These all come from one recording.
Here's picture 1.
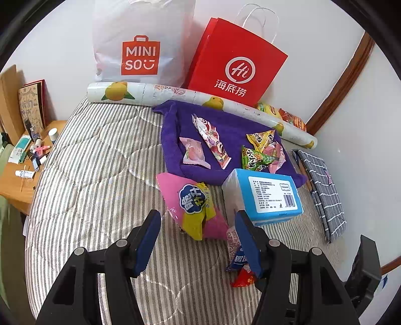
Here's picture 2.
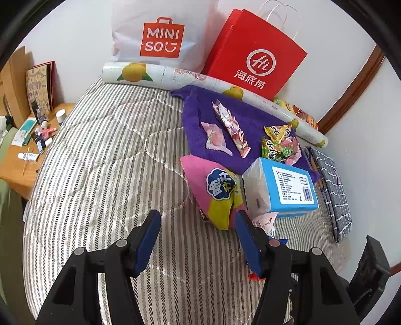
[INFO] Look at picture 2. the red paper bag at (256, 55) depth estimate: 28.5 cm
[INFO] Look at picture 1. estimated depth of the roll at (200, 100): 35.3 cm
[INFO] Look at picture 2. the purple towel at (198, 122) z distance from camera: 25.3 cm
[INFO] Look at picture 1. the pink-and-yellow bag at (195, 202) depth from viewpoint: 18.8 cm
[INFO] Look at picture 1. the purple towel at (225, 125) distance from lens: 40.3 cm
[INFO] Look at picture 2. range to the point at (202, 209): 17.9 cm
